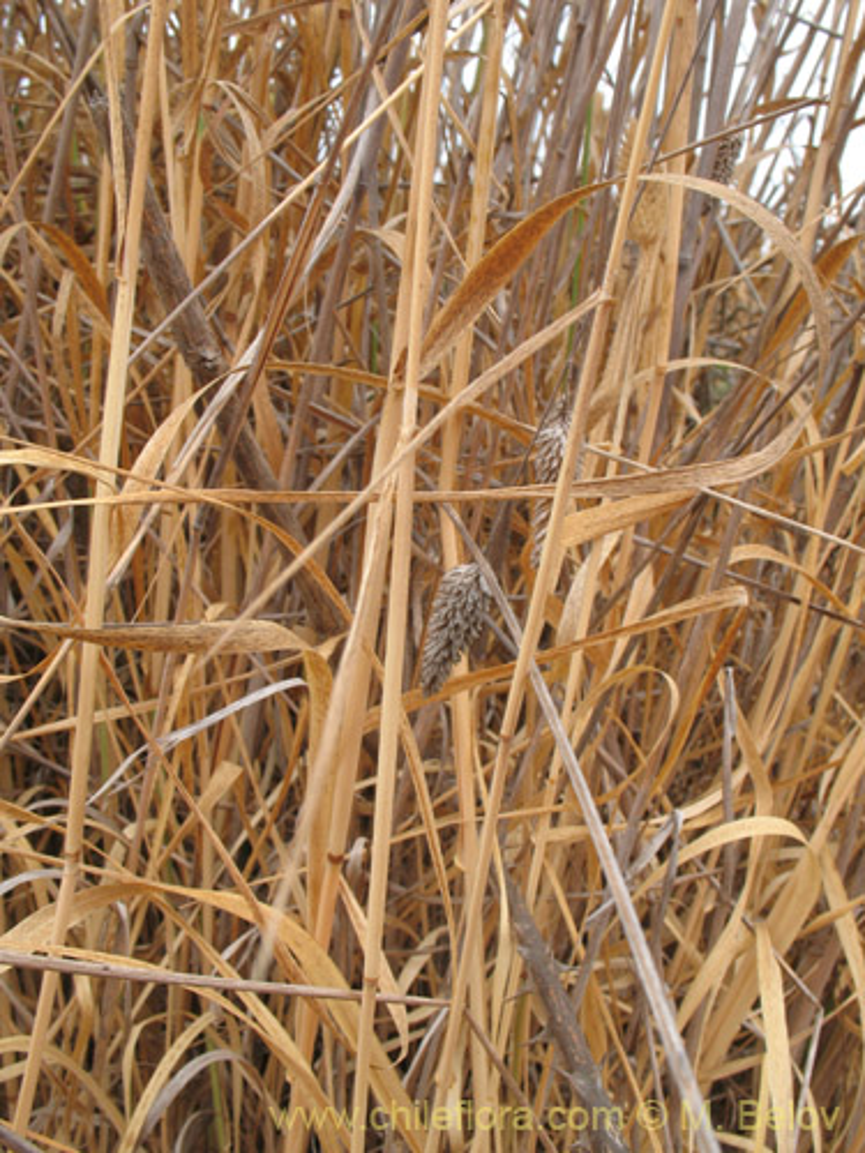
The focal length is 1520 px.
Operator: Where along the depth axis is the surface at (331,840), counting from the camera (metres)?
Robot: About 0.494m
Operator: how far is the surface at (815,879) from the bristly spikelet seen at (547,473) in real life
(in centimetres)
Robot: About 22.9cm
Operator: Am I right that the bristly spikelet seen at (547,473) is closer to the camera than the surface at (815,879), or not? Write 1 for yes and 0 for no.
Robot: 1
